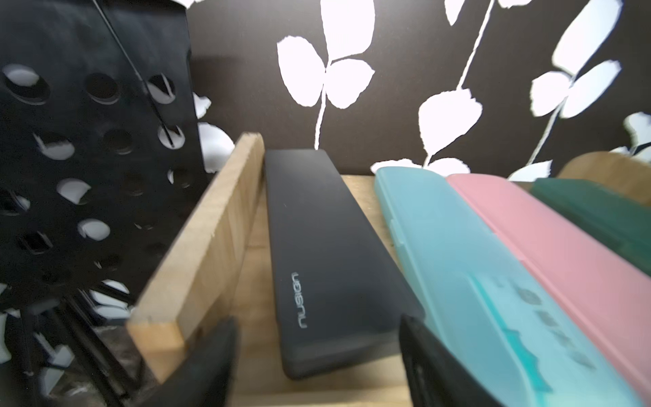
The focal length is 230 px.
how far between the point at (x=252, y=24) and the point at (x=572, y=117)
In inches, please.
21.6
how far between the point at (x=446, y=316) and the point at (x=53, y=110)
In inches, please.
12.2
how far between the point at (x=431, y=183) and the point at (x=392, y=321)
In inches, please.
6.5
